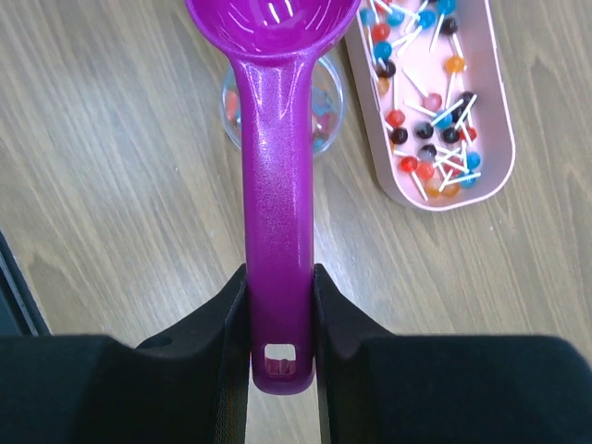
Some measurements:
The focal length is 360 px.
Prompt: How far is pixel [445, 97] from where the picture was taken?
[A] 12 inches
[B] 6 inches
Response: [A] 12 inches

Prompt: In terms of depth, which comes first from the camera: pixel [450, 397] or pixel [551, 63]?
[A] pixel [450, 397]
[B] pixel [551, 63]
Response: [A] pixel [450, 397]

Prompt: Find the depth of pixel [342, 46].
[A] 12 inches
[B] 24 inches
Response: [A] 12 inches

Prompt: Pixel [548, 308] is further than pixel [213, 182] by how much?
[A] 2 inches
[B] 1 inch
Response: [A] 2 inches

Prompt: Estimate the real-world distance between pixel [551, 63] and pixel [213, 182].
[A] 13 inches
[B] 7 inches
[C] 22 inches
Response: [A] 13 inches

